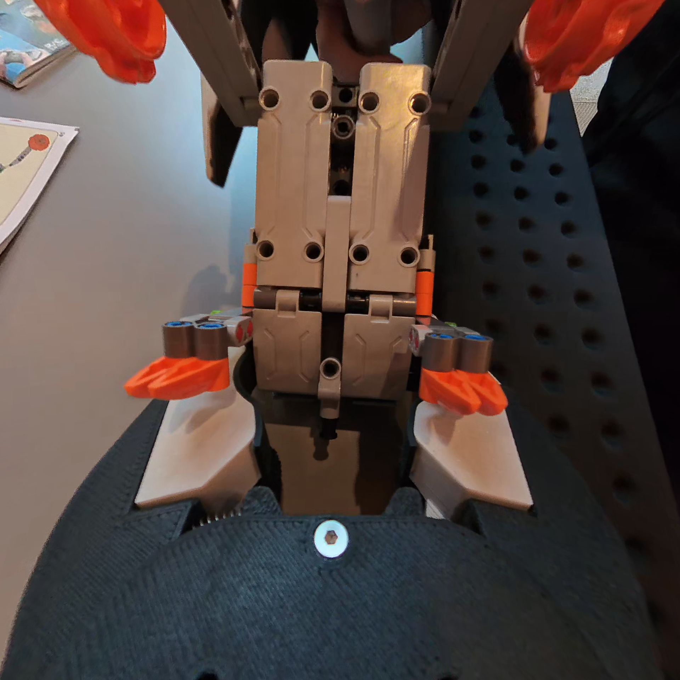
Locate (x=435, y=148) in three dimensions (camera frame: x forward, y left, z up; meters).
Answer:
(0.176, -0.059, 0.118)

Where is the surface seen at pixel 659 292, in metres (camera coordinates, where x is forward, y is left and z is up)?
(0.190, -0.212, 0.031)

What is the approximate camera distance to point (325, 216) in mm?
95

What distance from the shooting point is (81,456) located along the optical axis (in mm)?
135

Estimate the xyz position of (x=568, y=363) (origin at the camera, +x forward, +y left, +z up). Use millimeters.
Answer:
(134, -107, -11)

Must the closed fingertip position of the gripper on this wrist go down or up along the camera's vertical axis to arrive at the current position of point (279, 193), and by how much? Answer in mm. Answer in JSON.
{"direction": "up", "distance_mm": 34}

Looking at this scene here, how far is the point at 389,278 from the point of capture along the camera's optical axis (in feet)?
0.316

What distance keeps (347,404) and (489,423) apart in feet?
0.256

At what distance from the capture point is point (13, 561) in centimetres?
12.1

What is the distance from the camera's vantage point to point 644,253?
192mm

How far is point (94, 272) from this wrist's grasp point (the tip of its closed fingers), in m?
0.144

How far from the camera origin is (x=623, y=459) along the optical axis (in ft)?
0.398

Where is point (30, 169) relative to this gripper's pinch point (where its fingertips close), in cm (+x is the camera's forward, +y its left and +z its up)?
(3.1, 19.9, 9.6)

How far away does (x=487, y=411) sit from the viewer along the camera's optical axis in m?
0.061

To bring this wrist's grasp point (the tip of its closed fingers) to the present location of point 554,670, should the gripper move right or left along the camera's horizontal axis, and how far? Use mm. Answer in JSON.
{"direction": "right", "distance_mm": 29}

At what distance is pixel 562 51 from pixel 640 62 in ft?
0.664

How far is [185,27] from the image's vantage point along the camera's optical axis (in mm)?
72

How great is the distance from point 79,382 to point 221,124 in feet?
0.463

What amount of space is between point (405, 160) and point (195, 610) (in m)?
0.119

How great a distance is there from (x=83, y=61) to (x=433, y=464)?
1.186 feet

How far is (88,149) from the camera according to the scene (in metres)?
0.193

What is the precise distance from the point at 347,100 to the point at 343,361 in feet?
0.300

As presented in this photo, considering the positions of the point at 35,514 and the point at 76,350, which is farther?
the point at 76,350

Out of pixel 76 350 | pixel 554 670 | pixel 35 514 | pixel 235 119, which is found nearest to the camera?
pixel 554 670

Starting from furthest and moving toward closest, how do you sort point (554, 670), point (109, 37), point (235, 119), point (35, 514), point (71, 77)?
point (71, 77) > point (35, 514) > point (235, 119) > point (109, 37) > point (554, 670)

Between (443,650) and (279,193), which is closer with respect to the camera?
(443,650)
